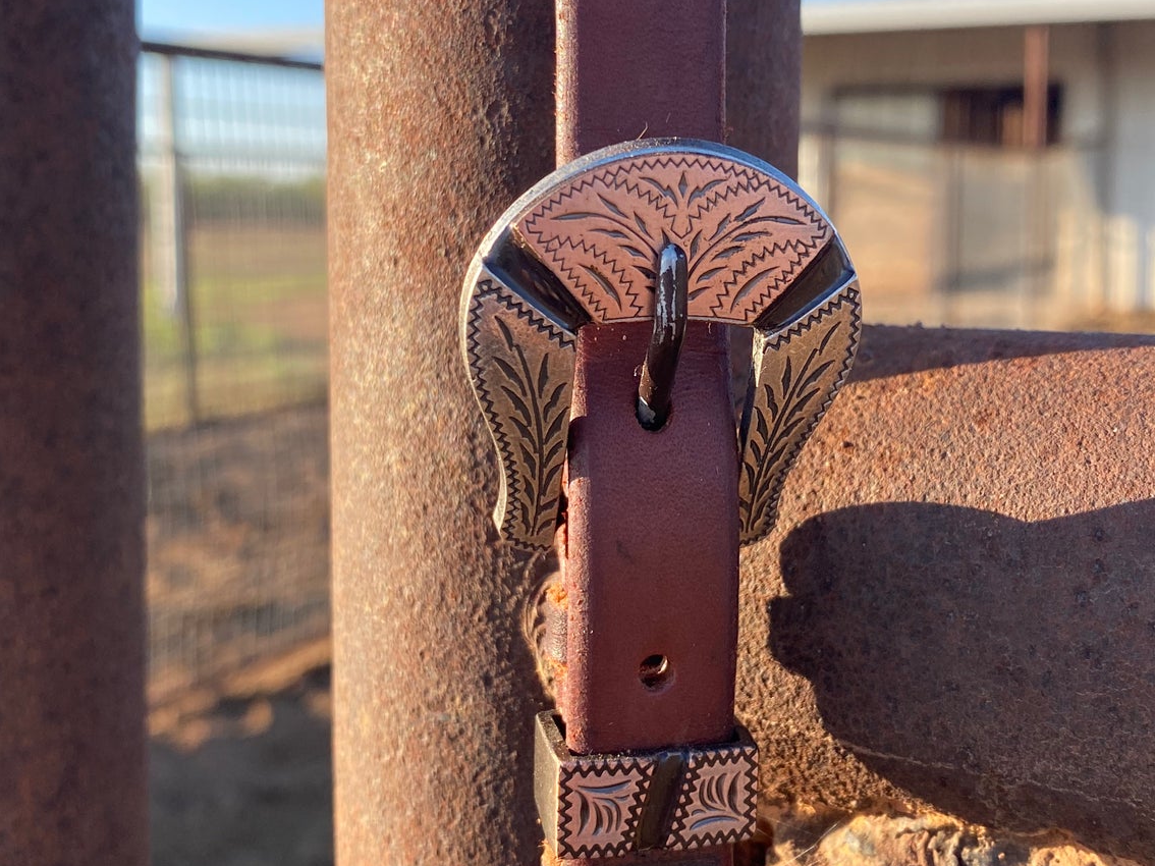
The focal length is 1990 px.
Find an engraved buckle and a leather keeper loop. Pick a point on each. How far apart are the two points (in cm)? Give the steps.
Engraved buckle: at (615, 284), depth ≈ 21.5 cm
Leather keeper loop: at (643, 797), depth ≈ 22.6 cm
Gap across the image ≈ 5.8 cm
Depth gap = 22.6 - 21.5 = 1.1 cm
Straight-line distance = √(gap across the image² + depth gap²) = √(5.8² + 1.1²) = 5.9 cm
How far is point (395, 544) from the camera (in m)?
0.264
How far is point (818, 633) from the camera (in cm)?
25.9
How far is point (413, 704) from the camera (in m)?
0.264
